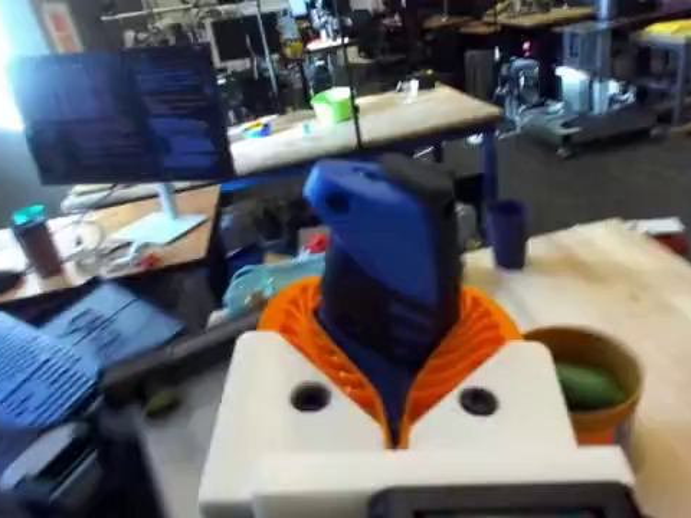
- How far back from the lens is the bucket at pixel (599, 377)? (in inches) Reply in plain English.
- Seen from the camera, the bucket at pixel (599, 377) lies at a depth of 20.5 inches.
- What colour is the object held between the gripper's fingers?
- Blue and dark navy
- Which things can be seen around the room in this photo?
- There are desks, a monitor on a stand, a keyboard, a cup, a round container and a robot gripper.
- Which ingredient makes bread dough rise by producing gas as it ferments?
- Yeast
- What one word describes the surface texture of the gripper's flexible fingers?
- Ribbed
